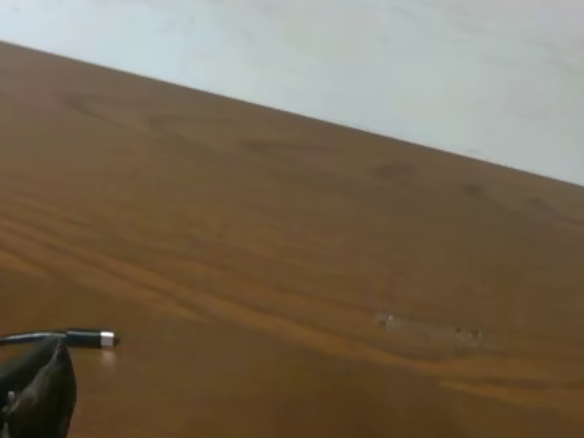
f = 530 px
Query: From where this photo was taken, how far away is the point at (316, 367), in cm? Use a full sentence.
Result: The z-distance from the camera to the point at (316, 367) is 31 cm.
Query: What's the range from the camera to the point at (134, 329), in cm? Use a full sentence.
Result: The depth of the point at (134, 329) is 32 cm.
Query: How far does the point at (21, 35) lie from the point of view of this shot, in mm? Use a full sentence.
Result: The point at (21, 35) is at a depth of 639 mm.
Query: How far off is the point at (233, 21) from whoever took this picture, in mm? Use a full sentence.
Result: Measured from the camera, the point at (233, 21) is 575 mm away.
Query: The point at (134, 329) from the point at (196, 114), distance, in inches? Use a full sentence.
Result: The segment joining the point at (134, 329) and the point at (196, 114) has a length of 12 in.
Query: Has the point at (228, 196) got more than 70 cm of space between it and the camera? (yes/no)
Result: No
